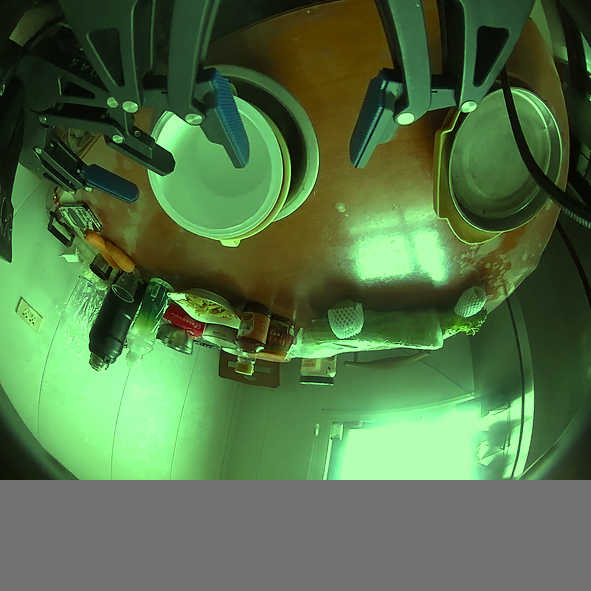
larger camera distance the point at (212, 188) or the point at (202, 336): The point at (202, 336).
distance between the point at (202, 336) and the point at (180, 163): 59.0 cm.
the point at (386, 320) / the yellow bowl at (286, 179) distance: 35.7 cm.
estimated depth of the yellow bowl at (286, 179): 15.0 cm.
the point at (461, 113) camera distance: 11.7 cm.
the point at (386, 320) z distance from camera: 37.6 cm.
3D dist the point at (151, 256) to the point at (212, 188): 31.8 cm.
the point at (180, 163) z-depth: 16.8 cm.
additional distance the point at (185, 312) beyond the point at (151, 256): 11.9 cm.
